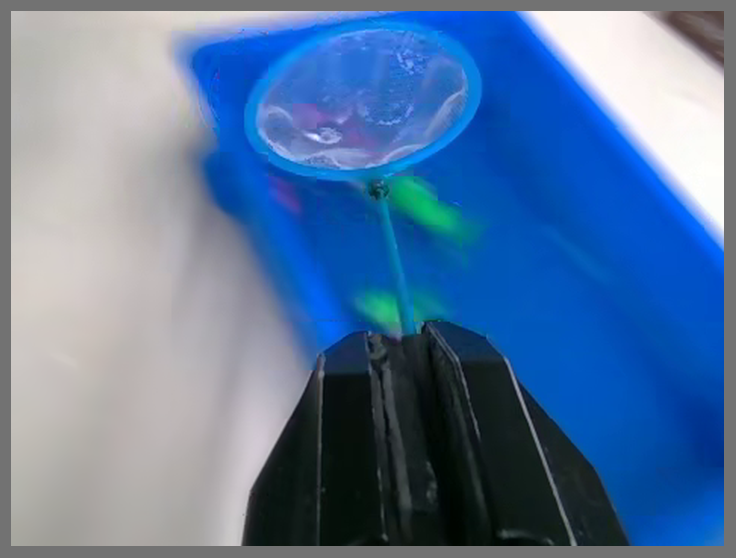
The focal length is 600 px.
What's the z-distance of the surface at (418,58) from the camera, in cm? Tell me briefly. 18.9 cm or so.
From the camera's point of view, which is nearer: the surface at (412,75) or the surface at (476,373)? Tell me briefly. Going with the surface at (476,373).
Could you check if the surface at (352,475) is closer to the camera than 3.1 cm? No
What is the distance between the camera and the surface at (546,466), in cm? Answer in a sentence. That's 6.1 cm.
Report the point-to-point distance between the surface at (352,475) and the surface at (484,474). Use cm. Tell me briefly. Approximately 1.3 cm.
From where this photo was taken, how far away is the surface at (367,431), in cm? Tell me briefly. Depth: 6.4 cm.
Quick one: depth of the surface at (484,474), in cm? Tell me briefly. Estimated at 6.0 cm.
